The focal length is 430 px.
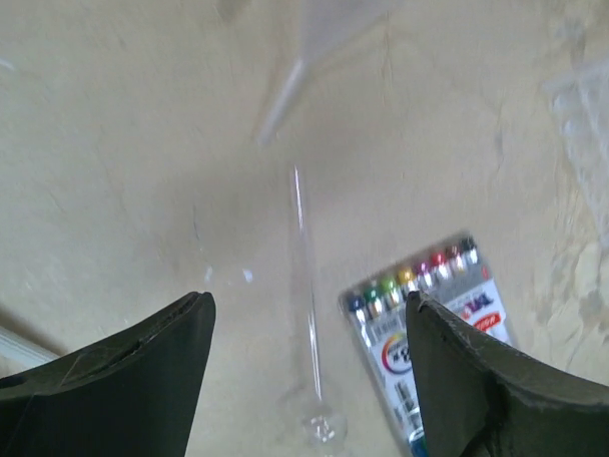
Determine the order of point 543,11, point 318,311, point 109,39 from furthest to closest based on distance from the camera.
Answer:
1. point 543,11
2. point 318,311
3. point 109,39

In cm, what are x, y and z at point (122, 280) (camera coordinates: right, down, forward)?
(-9.5, 2.7, 23.1)

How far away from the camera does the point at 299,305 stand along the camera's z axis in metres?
0.256

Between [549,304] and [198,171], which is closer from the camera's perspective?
[198,171]

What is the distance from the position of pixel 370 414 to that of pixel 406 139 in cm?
17.5

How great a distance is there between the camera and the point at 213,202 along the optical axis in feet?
0.787

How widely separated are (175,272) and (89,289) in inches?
1.68

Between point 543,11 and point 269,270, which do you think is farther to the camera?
point 543,11

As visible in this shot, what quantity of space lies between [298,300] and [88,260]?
0.374 ft

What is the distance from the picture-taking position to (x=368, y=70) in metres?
0.257

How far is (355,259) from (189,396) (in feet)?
0.515

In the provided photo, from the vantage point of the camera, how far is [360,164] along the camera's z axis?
0.260 m

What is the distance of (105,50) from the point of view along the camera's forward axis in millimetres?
222

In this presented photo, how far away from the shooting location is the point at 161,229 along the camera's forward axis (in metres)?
0.234

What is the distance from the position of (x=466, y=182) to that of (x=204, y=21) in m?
0.185

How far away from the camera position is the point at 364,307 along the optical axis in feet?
0.845

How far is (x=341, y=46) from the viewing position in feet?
0.827

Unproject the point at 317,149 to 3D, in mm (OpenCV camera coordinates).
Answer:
(8, -46, 252)

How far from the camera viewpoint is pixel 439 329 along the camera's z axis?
10.3 centimetres

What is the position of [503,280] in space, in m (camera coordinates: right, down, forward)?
(0.139, 0.036, 0.292)

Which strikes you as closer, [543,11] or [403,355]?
[403,355]

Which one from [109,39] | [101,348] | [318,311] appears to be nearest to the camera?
[101,348]

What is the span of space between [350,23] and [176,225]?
0.505ft
